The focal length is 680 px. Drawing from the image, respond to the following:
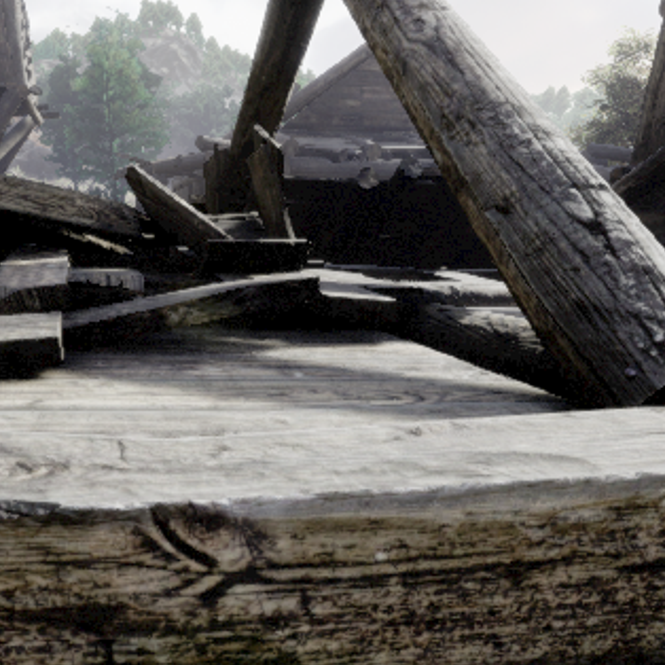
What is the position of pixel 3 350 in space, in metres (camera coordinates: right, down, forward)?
(-1.07, 0.06, 2.07)

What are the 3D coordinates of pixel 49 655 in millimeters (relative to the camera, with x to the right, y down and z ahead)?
(-471, 541, 1023)

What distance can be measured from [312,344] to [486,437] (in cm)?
171

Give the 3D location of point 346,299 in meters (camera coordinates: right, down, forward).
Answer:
(0.04, -0.14, 3.29)

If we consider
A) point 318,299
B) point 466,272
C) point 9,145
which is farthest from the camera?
point 9,145

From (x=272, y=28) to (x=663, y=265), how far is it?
206 inches

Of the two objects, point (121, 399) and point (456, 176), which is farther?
point (456, 176)

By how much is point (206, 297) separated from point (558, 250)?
135 cm

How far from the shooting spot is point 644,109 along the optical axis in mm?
12521

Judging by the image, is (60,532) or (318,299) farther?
(318,299)

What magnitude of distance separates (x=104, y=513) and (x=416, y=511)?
54 cm

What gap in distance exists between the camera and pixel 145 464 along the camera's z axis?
4.02ft

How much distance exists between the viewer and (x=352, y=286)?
3870 mm

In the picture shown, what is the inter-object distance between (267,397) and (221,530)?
3.30 feet

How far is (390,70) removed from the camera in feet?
12.3

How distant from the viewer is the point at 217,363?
2.56 m

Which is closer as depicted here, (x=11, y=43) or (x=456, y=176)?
(x=456, y=176)

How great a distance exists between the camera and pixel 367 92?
2043cm

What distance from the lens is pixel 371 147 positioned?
59.2 feet

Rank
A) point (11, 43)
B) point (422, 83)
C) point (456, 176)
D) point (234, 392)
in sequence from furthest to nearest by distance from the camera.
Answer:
point (11, 43), point (422, 83), point (456, 176), point (234, 392)

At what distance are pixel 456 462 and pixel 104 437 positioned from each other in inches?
28.3

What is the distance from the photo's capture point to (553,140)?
9.09 feet

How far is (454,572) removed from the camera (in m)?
1.25
